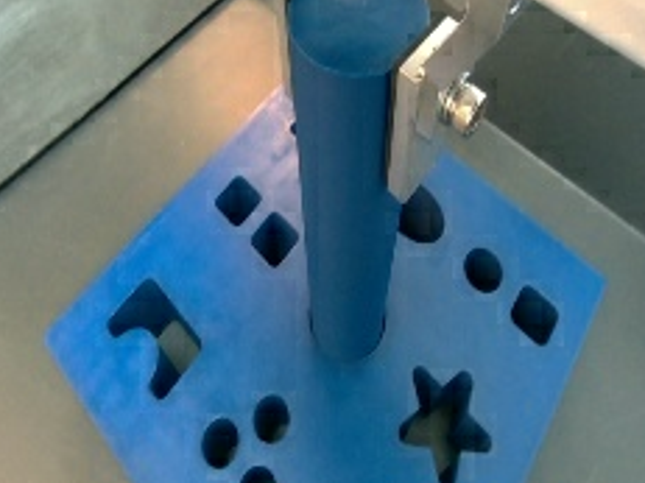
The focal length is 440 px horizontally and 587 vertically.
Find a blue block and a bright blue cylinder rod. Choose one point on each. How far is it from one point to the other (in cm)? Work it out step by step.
Blue block: pixel (205, 442), depth ≈ 21.8 cm
Bright blue cylinder rod: pixel (353, 23), depth ≈ 11.7 cm
Offset across the image ≈ 14.3 cm
Depth offset = 21.8 − 11.7 = 10.1 cm
Distance = √(offset across the image² + depth offset²) = √(14.3² + 10.1²) = 17.5 cm
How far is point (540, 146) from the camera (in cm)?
34.9
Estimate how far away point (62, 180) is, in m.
0.34
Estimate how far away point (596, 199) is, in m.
0.34
